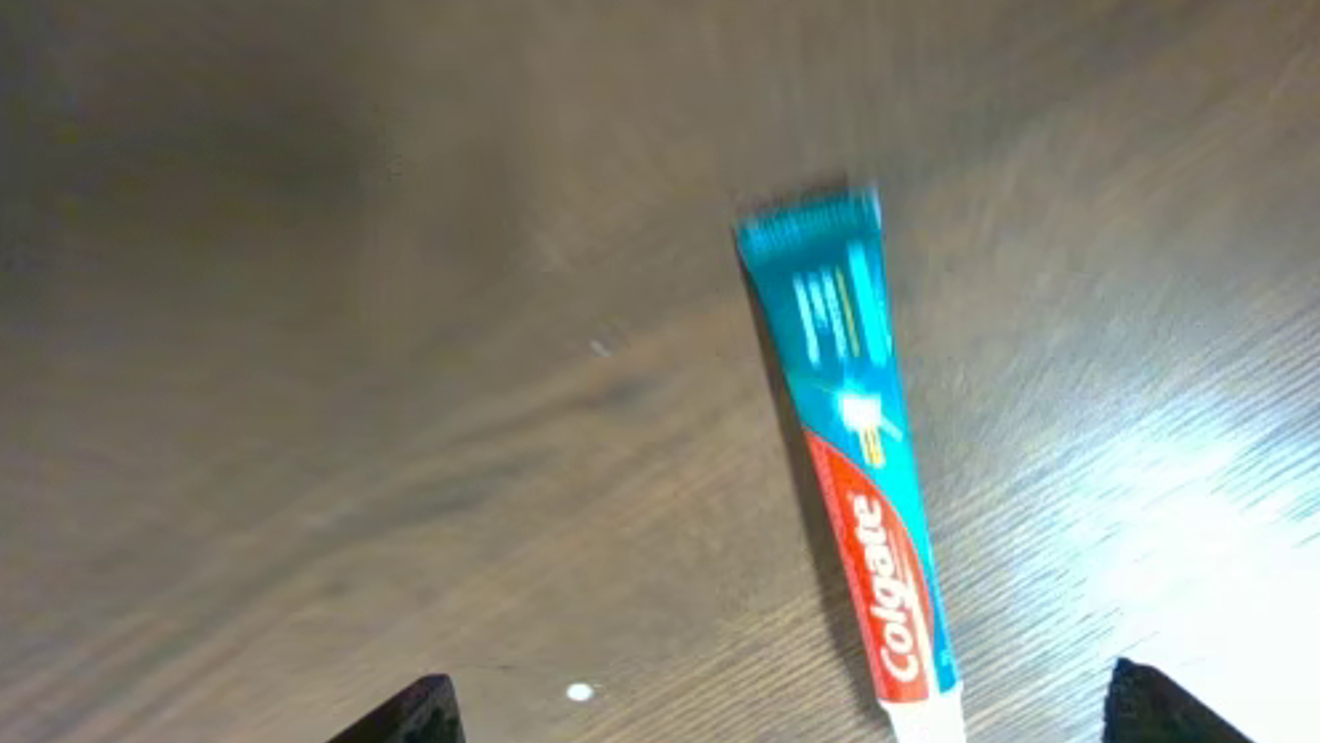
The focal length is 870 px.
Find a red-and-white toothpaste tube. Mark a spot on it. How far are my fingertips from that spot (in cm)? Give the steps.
Where the fingertips would meet: pixel (749, 724), depth ≈ 9.5 cm
Red-and-white toothpaste tube: pixel (807, 241), depth ≈ 20.9 cm
Ahead = object depth - fingertip depth = 20.9 - 9.5 = 11.4 cm
Right of the fingertips ≈ 1.4 cm
Down from the fingertips ≈ -7.5 cm
Distance = √(ahead² + right² + down²) = √(11.4² + 1.4² + (-7.5)²) = 13.7 cm
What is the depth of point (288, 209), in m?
0.215
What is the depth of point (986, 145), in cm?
21.2
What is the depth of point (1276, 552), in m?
0.230
